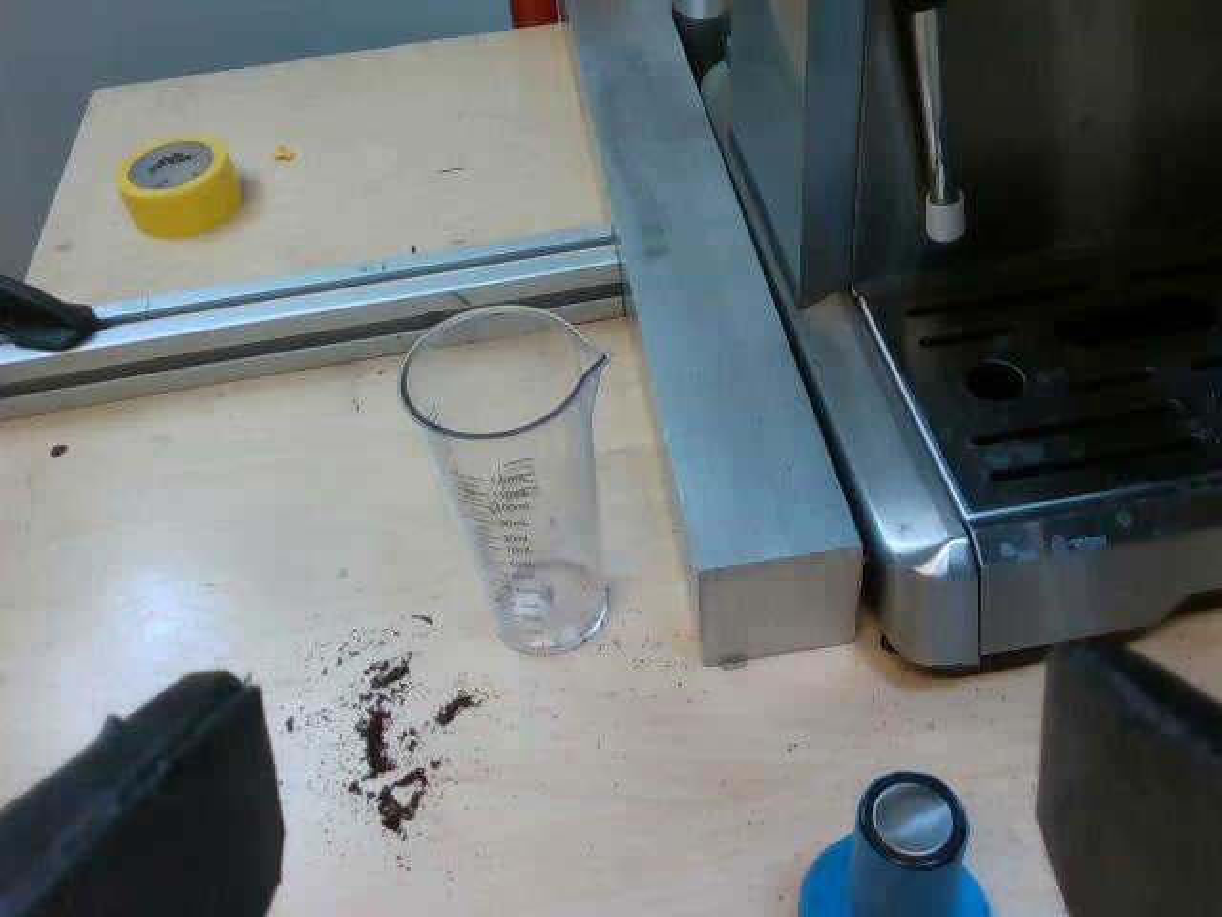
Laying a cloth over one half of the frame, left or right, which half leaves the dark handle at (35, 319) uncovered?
right
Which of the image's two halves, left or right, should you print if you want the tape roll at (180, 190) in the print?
left
